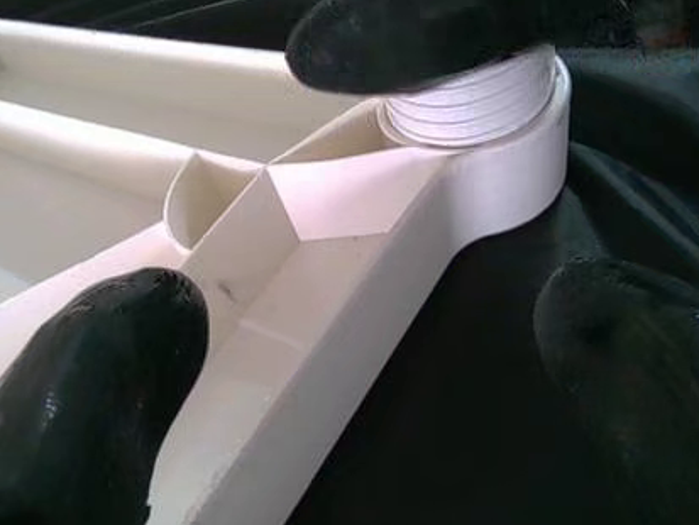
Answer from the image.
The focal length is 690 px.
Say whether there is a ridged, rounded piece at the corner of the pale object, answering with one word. Yes
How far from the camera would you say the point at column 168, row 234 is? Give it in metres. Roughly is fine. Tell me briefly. It's about 0.21 meters away.
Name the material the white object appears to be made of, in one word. Plastic
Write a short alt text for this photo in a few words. Dark gripper fingers around a white ribbed corner piece
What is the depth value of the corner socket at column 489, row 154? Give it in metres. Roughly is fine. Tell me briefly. 0.20 meters or so.
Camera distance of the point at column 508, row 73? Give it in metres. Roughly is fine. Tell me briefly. 0.19 meters from the camera.
